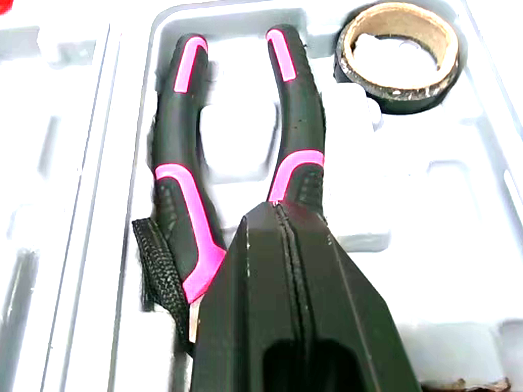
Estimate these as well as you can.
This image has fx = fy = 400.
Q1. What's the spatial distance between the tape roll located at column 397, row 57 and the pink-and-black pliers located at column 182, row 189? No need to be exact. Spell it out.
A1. nine centimetres

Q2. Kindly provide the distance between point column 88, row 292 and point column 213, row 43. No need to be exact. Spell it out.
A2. ten centimetres

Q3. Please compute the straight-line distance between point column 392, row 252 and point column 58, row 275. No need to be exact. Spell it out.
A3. nine centimetres

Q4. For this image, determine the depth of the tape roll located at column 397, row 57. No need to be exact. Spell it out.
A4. fourteen centimetres

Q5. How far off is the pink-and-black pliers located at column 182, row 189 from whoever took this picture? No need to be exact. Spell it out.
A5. eleven centimetres

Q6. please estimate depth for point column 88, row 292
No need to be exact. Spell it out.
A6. ten centimetres

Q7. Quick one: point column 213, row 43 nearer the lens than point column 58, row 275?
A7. no

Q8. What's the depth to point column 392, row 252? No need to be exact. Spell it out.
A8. eleven centimetres

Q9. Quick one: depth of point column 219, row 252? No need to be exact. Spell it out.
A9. ten centimetres

